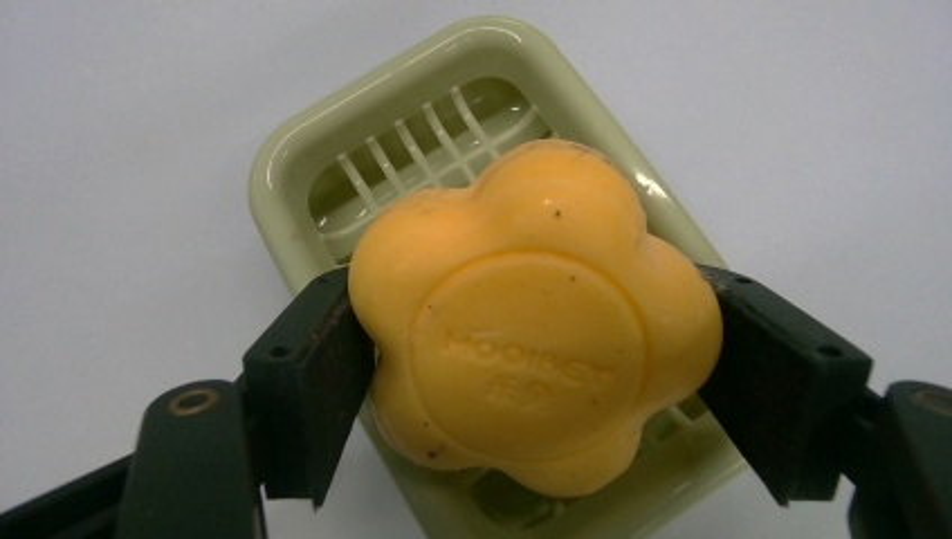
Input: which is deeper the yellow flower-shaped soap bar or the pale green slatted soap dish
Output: the pale green slatted soap dish
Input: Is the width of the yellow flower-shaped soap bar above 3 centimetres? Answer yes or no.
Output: yes
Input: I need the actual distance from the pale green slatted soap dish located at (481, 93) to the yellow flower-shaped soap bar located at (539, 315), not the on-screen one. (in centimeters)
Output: approximately 8.4 centimetres
